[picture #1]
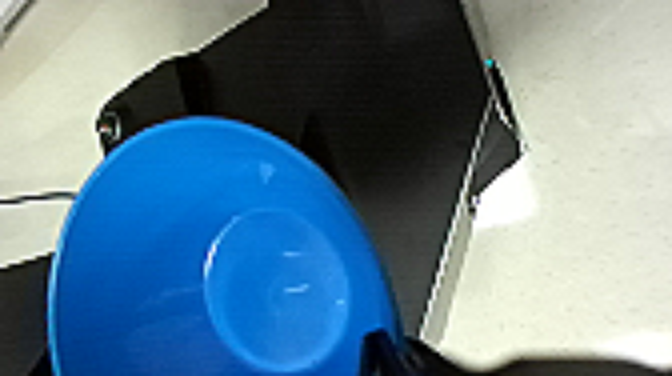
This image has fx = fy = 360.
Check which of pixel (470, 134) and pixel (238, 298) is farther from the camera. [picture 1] pixel (470, 134)
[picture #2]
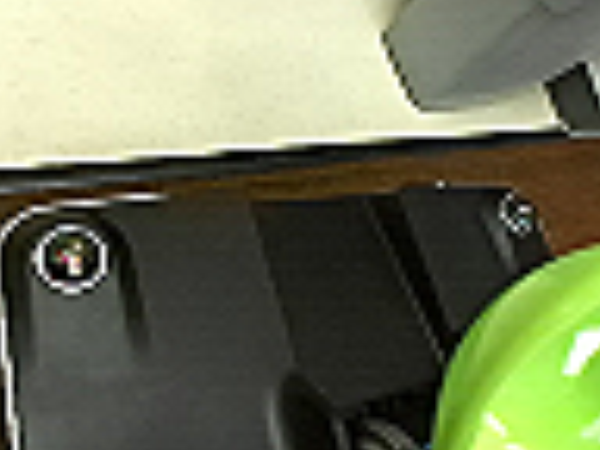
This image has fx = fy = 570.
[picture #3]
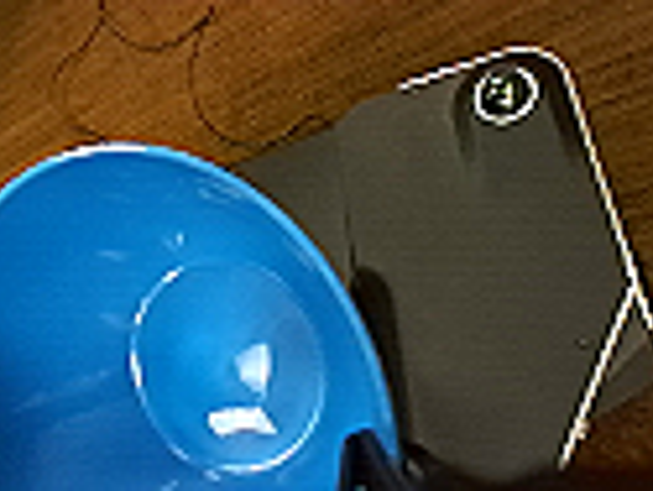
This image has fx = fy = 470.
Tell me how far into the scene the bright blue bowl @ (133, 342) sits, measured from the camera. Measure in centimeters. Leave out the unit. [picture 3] 19.4
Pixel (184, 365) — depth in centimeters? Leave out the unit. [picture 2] 47.2
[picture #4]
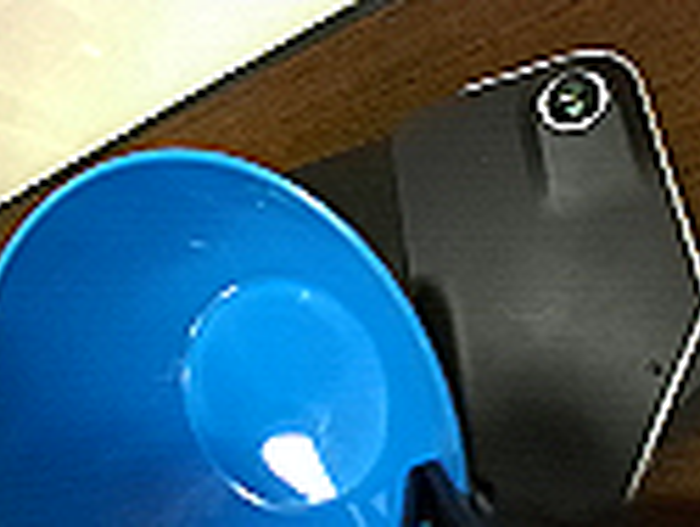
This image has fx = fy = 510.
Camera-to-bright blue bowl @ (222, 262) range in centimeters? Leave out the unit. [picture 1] 19.1
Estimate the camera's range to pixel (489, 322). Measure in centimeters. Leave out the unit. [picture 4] 43.0
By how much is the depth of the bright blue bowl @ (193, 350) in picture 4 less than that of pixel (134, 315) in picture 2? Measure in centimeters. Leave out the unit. 26.5
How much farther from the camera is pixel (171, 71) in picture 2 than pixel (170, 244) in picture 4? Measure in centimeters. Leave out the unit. 72.9
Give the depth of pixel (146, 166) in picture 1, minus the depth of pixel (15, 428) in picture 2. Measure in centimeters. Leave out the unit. -25.2
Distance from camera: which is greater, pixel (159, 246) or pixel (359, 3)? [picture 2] pixel (359, 3)
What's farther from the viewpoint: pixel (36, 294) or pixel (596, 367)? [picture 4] pixel (596, 367)
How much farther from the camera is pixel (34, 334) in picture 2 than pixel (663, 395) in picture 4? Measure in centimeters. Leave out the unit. 8.5
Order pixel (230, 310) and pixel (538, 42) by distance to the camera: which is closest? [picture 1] pixel (230, 310)
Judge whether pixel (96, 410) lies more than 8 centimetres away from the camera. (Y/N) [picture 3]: Y.
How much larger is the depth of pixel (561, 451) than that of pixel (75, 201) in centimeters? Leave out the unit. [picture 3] 19.9
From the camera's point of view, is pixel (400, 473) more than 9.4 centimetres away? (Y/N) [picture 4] Y.
